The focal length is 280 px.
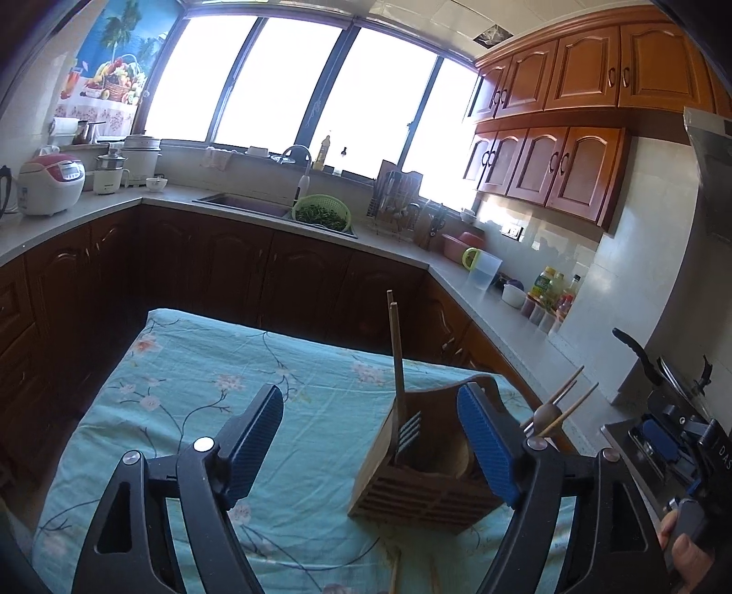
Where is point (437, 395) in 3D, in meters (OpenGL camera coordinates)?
(0.056, -0.070, -0.224)

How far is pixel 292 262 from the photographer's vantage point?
1145 mm

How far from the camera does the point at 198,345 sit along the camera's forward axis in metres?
0.371

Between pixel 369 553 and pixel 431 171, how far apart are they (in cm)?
195.4

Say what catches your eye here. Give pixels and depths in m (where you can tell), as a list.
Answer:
- metal fork [407,429]
- soft blue-green cloth [192,365]: 0.334 m
- wooden holder [425,474]: 0.181 m

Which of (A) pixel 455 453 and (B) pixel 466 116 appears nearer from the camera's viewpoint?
(A) pixel 455 453

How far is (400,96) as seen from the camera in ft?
4.717

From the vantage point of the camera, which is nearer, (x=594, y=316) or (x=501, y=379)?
(x=501, y=379)

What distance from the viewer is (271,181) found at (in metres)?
1.416

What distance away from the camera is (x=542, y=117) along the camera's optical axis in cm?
83.0

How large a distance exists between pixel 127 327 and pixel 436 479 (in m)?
1.614

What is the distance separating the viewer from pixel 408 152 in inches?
63.89

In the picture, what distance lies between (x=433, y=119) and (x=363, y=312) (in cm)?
139.4

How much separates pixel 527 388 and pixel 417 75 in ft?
6.349

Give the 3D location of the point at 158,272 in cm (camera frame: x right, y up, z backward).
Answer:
(-98.6, 18.7, -103.5)

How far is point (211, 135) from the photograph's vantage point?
4.362 ft

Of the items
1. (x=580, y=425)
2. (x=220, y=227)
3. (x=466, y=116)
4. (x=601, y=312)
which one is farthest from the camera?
(x=466, y=116)

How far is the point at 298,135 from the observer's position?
1461 mm
